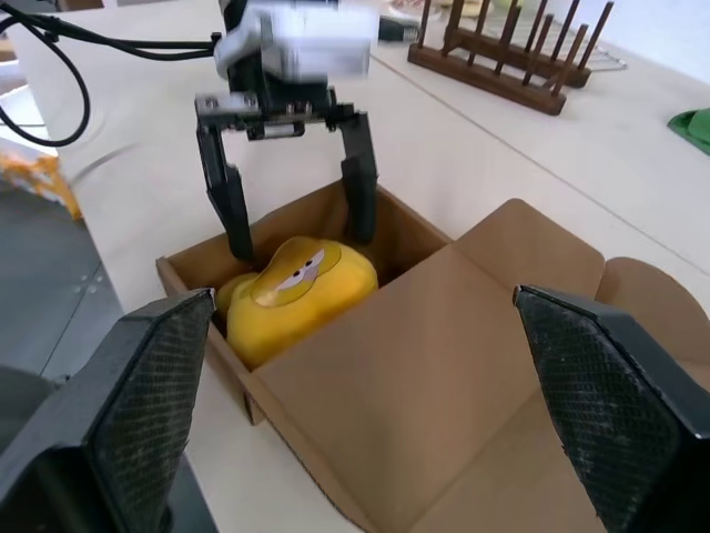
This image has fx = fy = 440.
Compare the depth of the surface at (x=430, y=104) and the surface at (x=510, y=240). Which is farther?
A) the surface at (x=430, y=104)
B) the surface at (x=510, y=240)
A
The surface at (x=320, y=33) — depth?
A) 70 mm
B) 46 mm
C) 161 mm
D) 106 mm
C
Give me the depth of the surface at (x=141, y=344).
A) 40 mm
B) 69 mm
B
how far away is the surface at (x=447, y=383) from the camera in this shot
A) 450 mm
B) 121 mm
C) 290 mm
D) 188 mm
D
